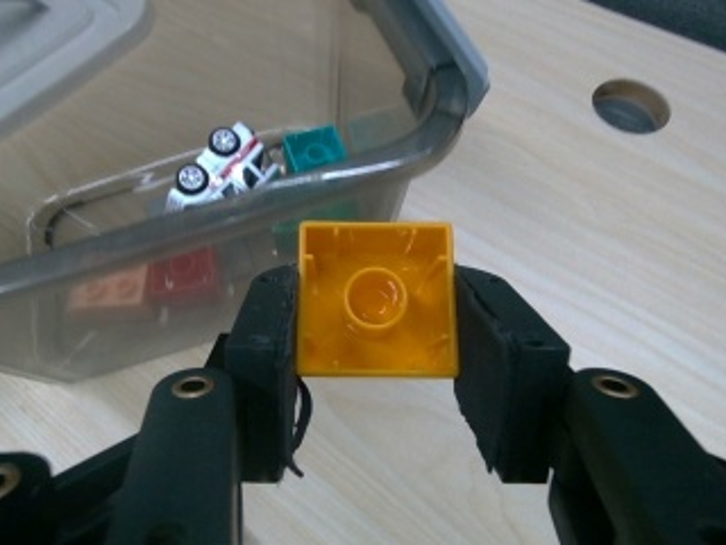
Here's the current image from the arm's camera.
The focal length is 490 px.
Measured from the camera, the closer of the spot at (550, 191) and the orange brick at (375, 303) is the orange brick at (375, 303).
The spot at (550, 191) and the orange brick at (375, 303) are 23.7 cm apart.
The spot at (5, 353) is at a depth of 18.6 cm.
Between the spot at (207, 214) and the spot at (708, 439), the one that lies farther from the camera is the spot at (708, 439).
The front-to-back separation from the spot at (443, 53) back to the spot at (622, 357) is 8.8 cm.
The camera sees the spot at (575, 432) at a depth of 6.9 cm.
